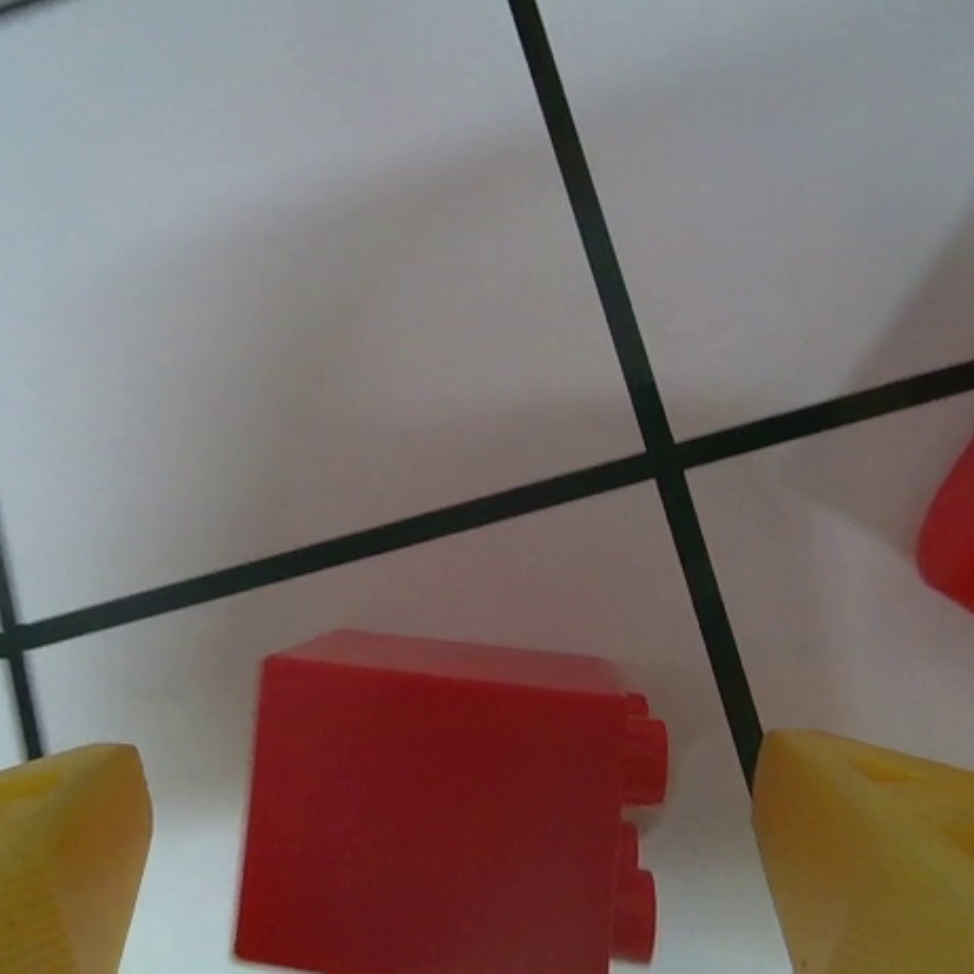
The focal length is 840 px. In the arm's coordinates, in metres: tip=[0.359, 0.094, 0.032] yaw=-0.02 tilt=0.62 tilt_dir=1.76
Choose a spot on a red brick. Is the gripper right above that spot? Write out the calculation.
Red brick: at (440, 806)
Where the gripper would land: (446, 783)
Offset right in the image ≈ 0.001 m
Offset up in the image ≈ 0.000 m
Image right, in the arm's axes = (cos(yaw), sin(yaw)) = (cos(-0.02), sin(-0.02)) = (1.000, -0.020)
Image up, in the arm's axes = (-sin(yaw), cos(yaw)) = (0.020, 1.000)
Move = offset right · image right + offset up · image up = 0.001 · (1.000, -0.020) + 0.000 · (0.020, 1.000) = (0.001, 0.000) m
New position = tip + move = (0.359, 0.094) + (0.001, 0.000) = (0.360, 0.094) m
Length of the move = √(0.001² + 0.000²) = 0.001 m
Lined up (within 0.02 m)? 0.001 < 0.02, so yes
